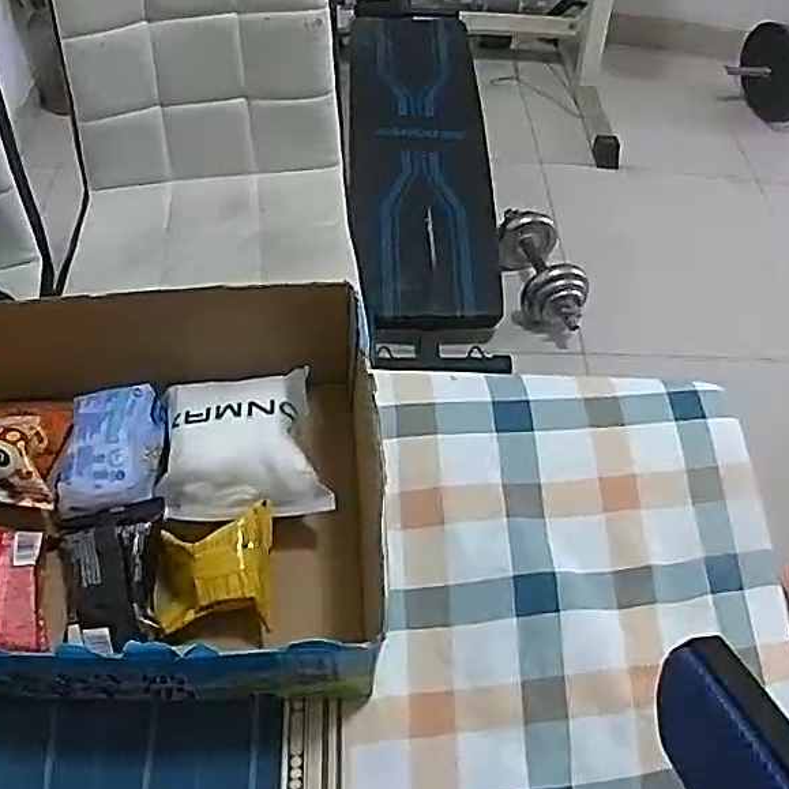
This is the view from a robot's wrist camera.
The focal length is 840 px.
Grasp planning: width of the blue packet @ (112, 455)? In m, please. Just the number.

0.068

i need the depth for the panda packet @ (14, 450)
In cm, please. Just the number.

55.8

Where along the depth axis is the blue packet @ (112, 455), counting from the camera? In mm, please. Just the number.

548

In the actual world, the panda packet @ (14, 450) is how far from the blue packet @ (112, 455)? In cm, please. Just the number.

7.4

